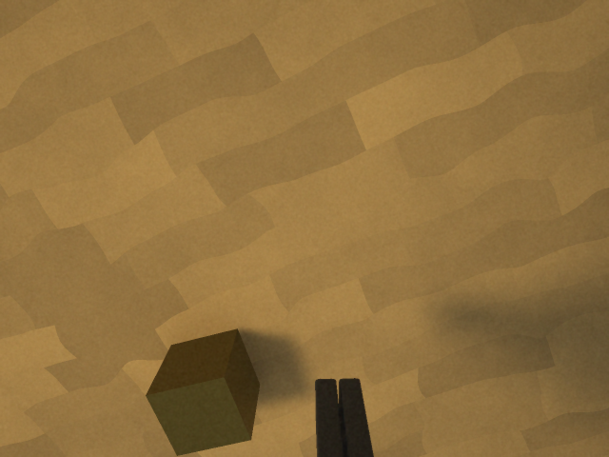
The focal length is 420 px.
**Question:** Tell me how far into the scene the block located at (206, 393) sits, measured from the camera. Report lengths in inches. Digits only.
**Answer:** 7.7

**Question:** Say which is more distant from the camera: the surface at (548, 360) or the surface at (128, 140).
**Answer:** surface at (548, 360)

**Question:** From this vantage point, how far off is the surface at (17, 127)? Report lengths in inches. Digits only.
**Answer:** 7.6

